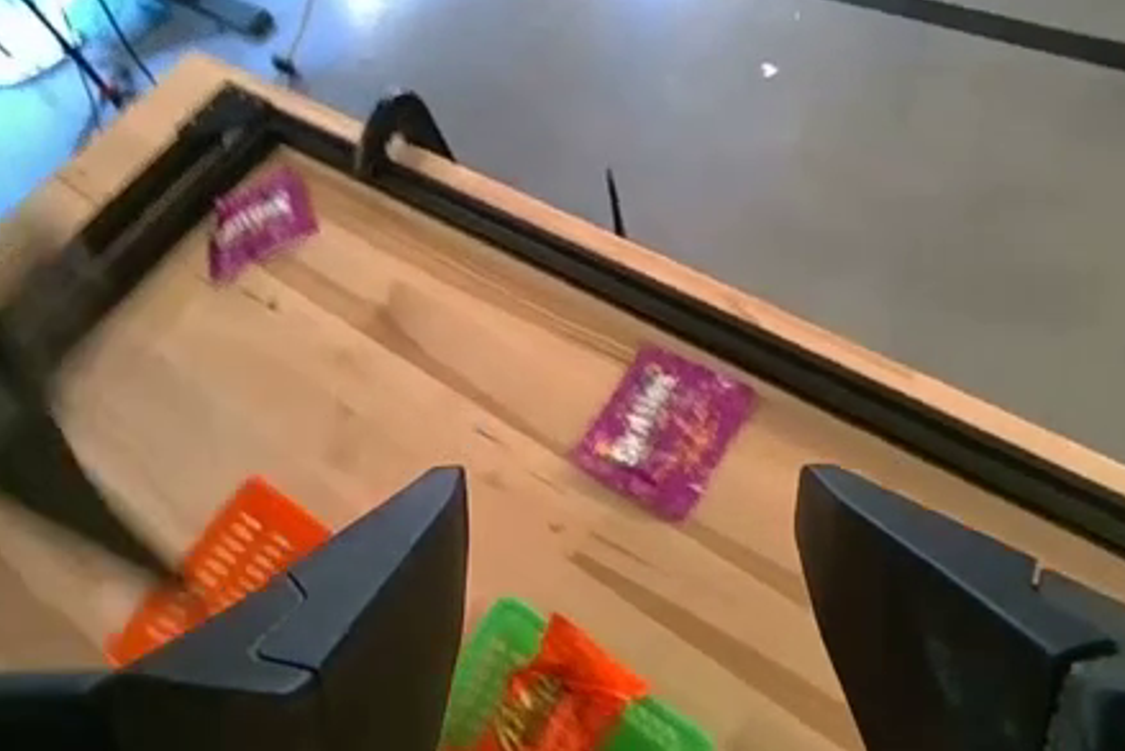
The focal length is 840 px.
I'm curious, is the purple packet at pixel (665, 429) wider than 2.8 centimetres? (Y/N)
Y.
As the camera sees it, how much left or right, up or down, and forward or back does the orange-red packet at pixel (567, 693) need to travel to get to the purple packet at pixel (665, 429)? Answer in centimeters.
right: 5.2 / up: 9.9 / forward: 11.2
